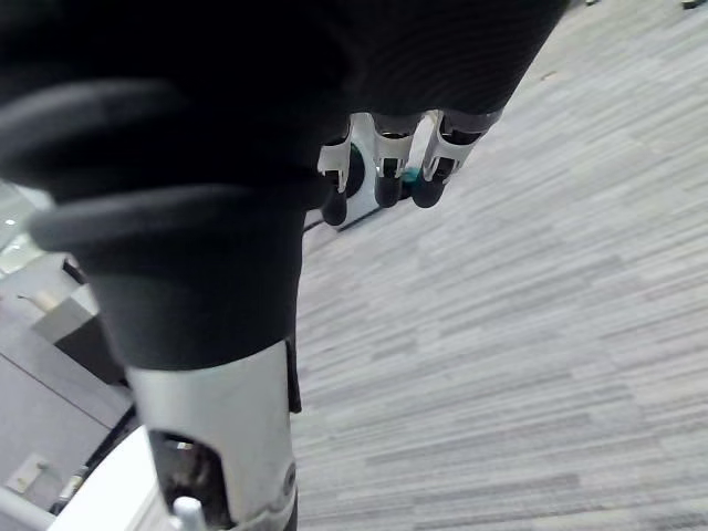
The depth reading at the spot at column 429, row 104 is 2.9 in.
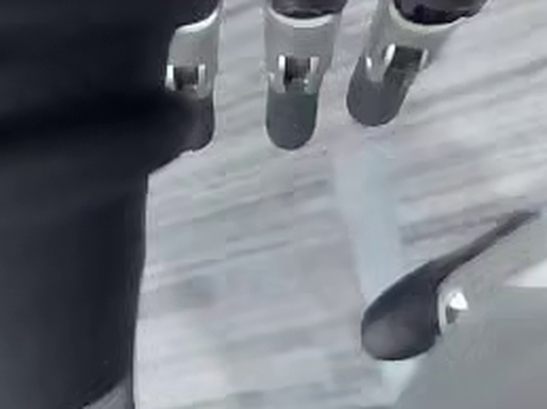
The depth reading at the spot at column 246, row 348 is 23.1 in.
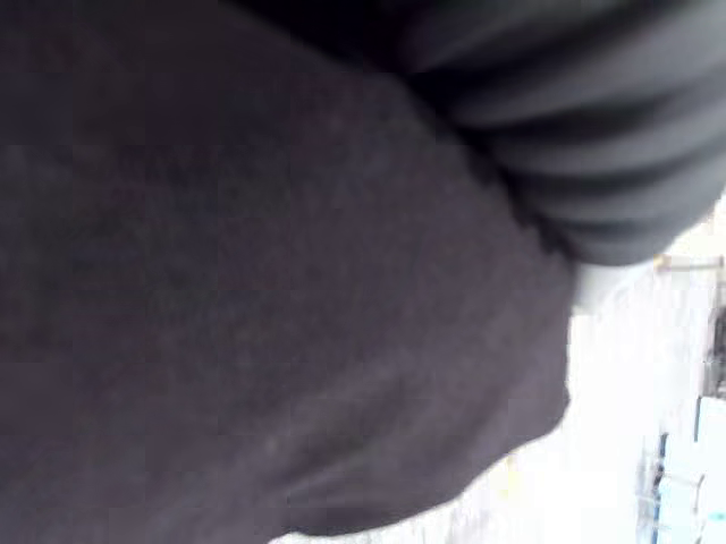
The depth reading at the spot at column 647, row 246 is 2.5 in.
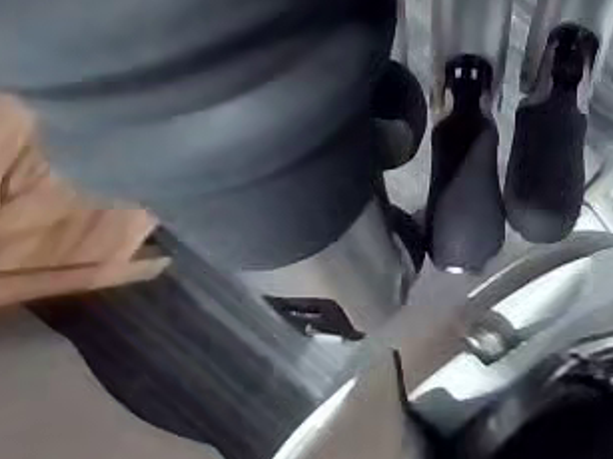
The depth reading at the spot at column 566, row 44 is 4.4 in.
